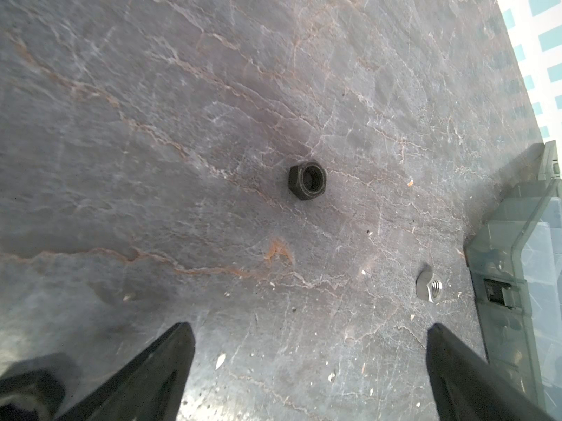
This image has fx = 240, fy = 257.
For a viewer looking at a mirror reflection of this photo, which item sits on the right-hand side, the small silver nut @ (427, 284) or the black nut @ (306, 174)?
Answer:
the black nut
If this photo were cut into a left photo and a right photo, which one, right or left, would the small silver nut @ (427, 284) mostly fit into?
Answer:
right
